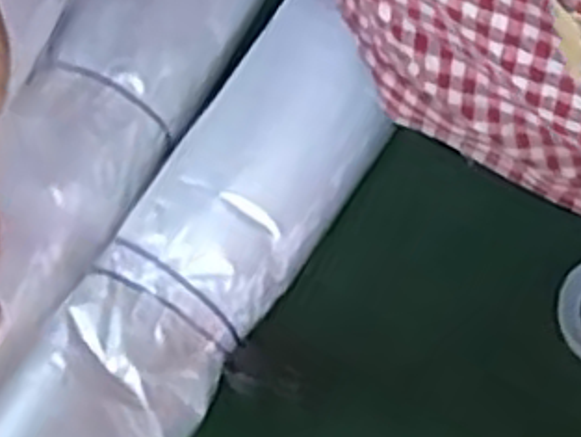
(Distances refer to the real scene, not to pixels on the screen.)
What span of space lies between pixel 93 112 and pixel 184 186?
2.26 inches

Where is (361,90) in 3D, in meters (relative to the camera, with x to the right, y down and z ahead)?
(0.033, -0.060, 0.528)

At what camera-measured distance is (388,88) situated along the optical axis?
1.492ft

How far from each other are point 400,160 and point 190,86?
0.108 m

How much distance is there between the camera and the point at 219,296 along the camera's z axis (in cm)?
48.7

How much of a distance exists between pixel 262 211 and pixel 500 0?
201 millimetres

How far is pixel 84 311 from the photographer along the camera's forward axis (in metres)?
0.478

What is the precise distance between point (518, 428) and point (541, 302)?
0.211 ft

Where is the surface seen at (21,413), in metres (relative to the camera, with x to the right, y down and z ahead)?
(-0.107, 0.078, 0.459)

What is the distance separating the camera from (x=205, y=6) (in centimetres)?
56.8

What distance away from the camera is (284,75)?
52.5 cm

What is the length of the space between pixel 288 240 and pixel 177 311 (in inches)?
2.43

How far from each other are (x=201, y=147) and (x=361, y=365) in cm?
12.2

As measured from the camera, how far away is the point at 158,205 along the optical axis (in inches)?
19.74

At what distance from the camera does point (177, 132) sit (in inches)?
21.44

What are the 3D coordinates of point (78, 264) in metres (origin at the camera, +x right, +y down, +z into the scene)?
(-0.092, 0.020, 0.499)

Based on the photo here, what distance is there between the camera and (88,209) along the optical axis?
1.663ft

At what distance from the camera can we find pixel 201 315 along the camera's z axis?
0.482 m
